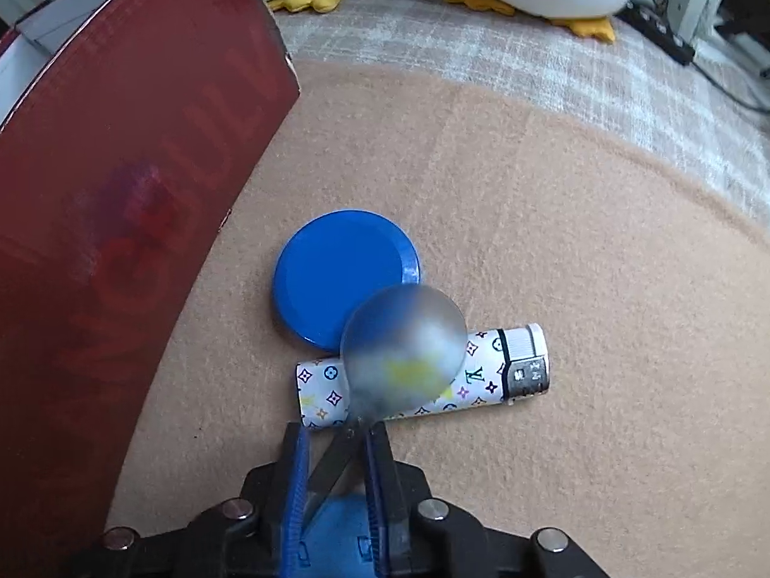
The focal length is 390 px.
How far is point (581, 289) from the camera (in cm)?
11.9
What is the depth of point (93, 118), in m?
0.08
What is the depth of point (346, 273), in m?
0.13
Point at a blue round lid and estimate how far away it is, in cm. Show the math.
Position in the image: (348, 255)
Edges: (283, 321), (394, 224)
Apparent span = sqrt((394 - 283)**2 + (321 - 224)**2) = 147 px
Physical span ~ 5.1 cm
Depth = focal length * physical span / apparent span = 390 * 5.1 / 147 = 13.5 cm
